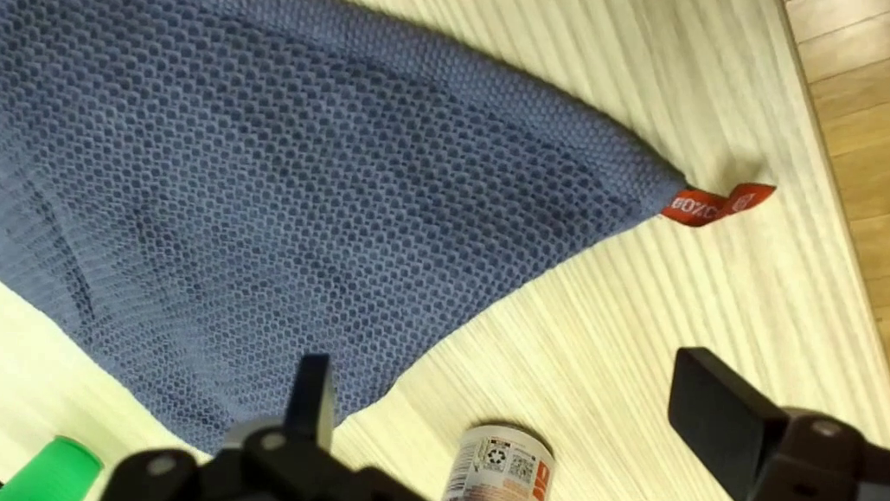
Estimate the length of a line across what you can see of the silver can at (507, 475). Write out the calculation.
Actual size ≈ 5.3 cm
Opposite edges: (453, 466), (550, 483)
Size in pixels = √((550 − 453)² + (483 − 466)²) = 98 px
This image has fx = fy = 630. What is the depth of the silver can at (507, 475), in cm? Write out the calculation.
Distance = focal length × actual size ÷ size in pixels = 630 × 5.3 ÷ 98 = 34.1 cm
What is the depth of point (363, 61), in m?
0.230
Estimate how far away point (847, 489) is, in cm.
8.8
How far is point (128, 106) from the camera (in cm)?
24.8
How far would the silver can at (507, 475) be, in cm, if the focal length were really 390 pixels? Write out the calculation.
Distance = focal length × actual size ÷ size in pixels = 390 × 5.3 ÷ 98 = 21.1 cm
